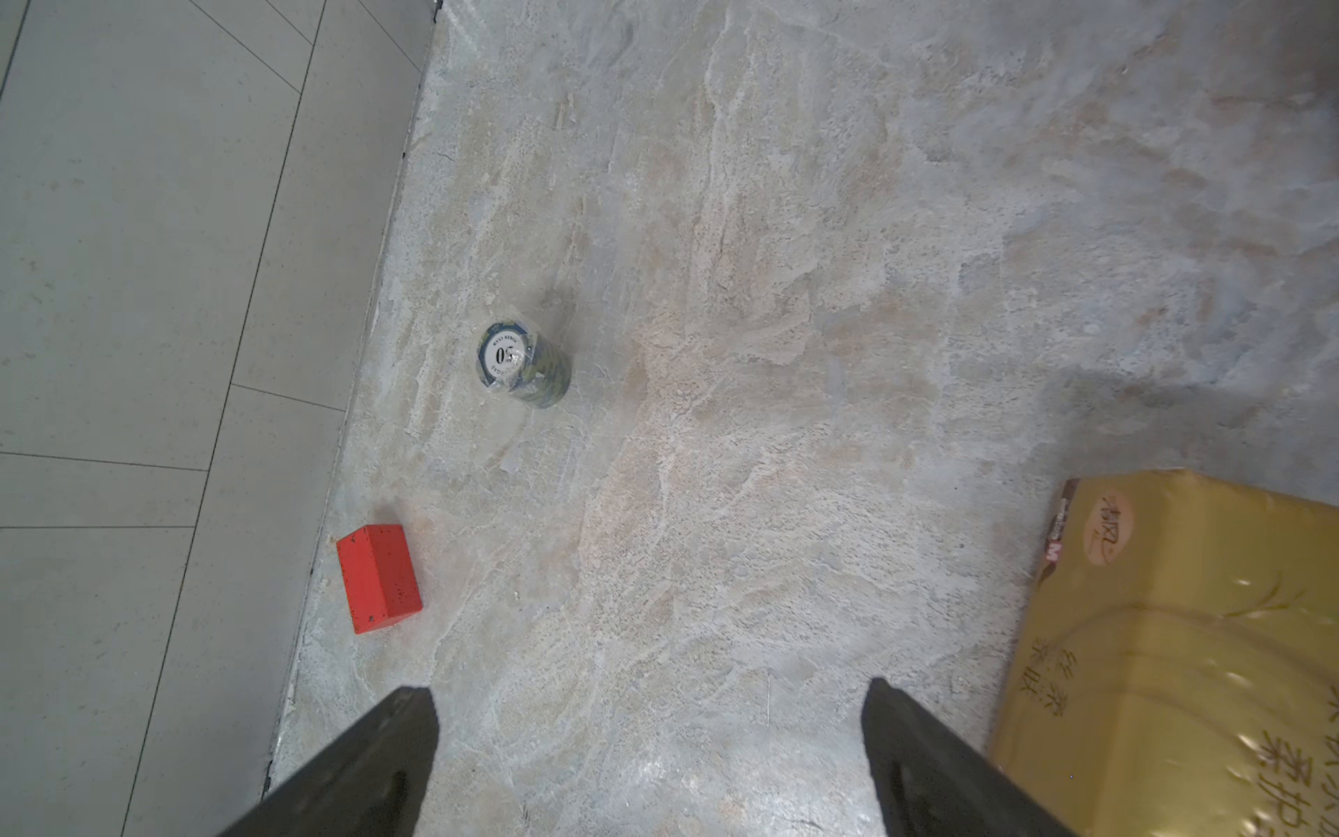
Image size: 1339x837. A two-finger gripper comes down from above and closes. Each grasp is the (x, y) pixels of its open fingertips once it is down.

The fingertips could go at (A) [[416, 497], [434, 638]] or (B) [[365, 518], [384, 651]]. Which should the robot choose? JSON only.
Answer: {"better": "B", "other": "slips"}

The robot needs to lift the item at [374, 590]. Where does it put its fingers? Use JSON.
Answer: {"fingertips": [[383, 507], [396, 647]]}

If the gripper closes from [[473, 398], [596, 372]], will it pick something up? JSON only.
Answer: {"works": true}

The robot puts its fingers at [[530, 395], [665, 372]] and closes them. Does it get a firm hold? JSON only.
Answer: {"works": false, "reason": "finger_hits_object"}

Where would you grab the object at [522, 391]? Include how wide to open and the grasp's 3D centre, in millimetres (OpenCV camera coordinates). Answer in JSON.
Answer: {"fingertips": [[476, 384], [591, 370]], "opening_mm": 79, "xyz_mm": [-73, -34, 283]}

